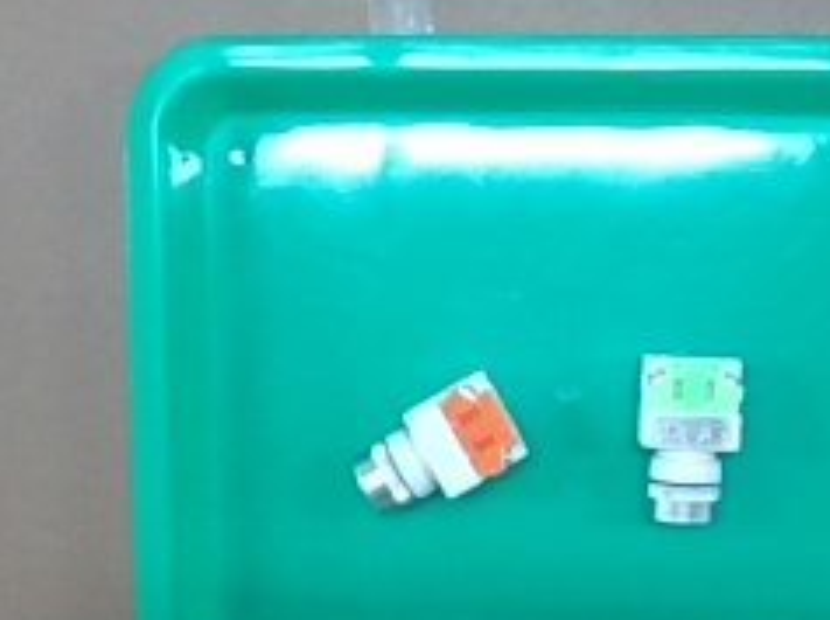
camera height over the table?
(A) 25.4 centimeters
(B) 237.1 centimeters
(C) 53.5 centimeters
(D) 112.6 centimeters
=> C
